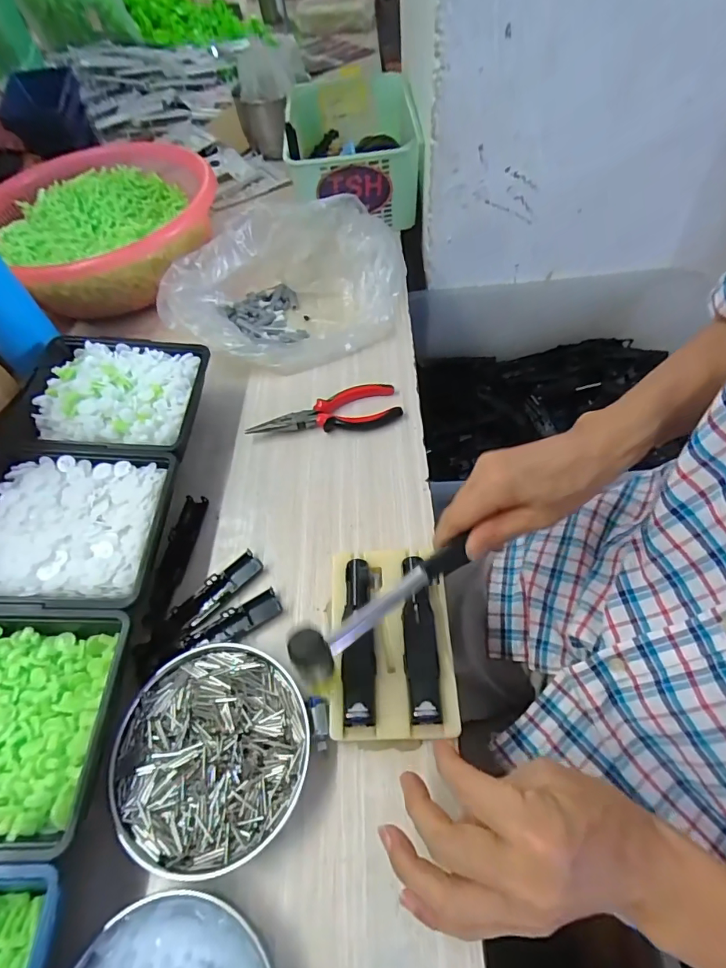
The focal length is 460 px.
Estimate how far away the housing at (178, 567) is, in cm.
41.2
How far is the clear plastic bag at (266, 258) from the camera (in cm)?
54.8
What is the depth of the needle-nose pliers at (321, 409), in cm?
49.1
